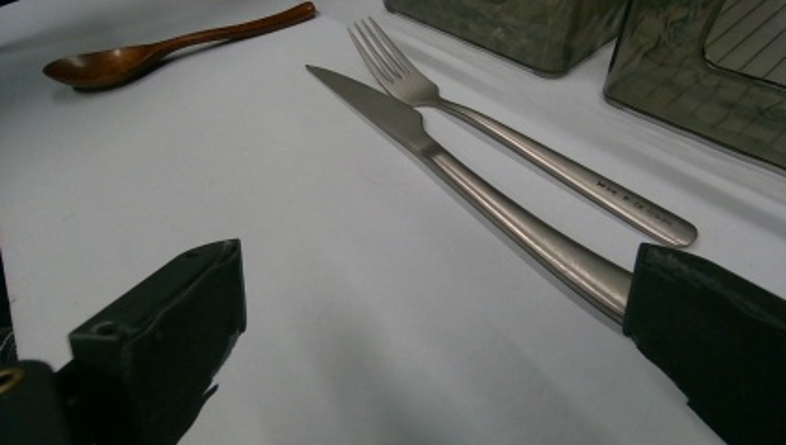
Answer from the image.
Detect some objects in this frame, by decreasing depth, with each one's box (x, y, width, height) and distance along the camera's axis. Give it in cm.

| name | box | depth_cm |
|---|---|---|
| brown wooden spoon | [43, 2, 272, 87] | 26.6 |
| silver metal fork | [349, 19, 348, 228] | 23.5 |
| transparent gray plastic container | [604, 0, 182, 172] | 15.3 |
| silver metal knife | [308, 67, 322, 256] | 13.5 |

